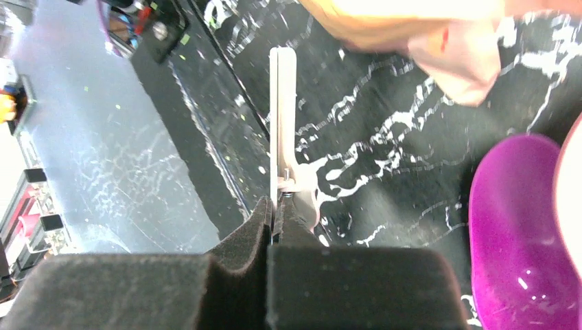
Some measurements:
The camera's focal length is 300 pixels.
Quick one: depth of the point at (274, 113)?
0.145 metres.

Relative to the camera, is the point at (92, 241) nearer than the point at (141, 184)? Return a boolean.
False

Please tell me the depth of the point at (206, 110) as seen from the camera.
0.335 metres.

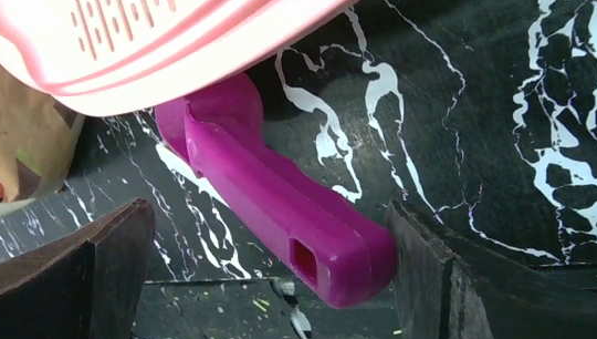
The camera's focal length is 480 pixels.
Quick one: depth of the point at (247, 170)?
0.167 metres.

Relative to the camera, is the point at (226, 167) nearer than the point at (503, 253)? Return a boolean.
True

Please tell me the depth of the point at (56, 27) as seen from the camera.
0.184 metres.

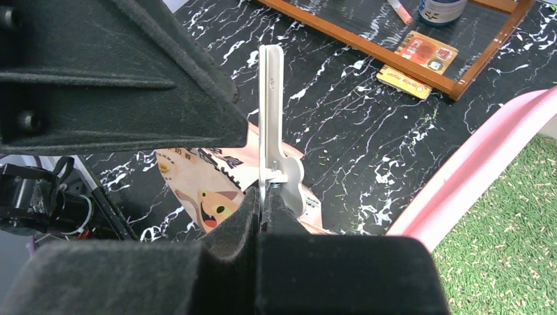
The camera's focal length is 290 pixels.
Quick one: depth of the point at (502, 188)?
0.343 metres.

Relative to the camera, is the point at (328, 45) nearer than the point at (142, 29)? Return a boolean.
False

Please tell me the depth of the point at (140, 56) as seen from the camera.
0.097 metres.

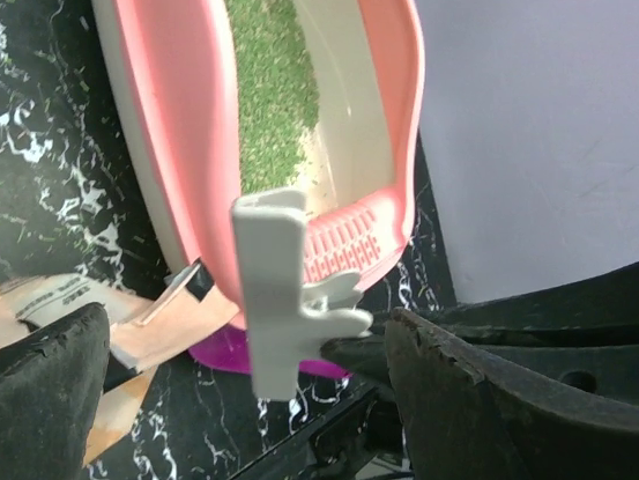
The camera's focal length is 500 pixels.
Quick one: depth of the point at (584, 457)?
0.064 metres.

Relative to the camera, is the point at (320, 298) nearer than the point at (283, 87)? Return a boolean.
True

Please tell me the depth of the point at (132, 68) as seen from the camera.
0.321 metres.

